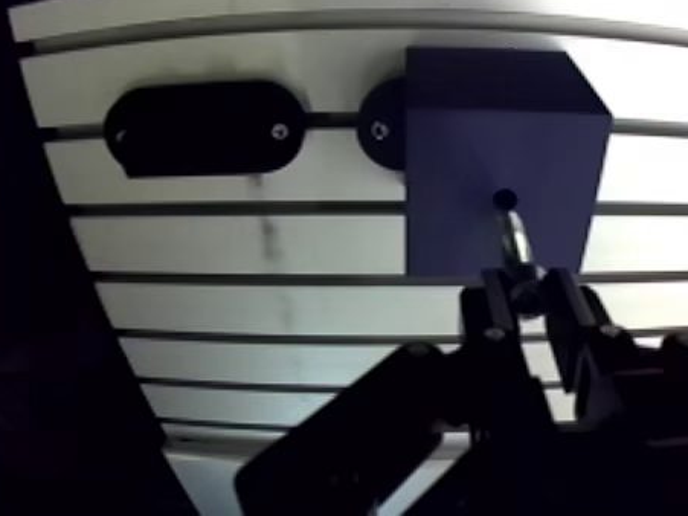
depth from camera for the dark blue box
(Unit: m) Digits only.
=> 0.201
